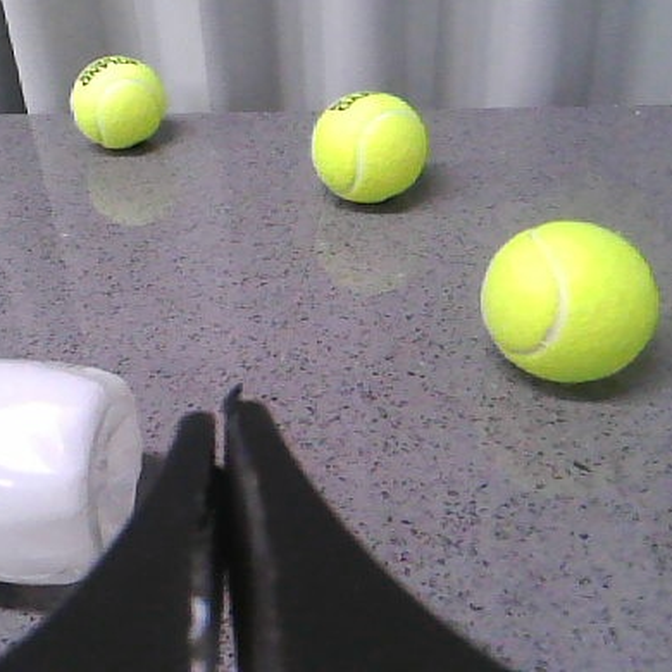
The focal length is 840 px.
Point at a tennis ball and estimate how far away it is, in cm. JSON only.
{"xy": [569, 297], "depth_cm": 32.0}
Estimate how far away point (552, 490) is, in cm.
30.2
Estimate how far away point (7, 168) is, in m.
0.611
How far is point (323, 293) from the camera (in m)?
0.424
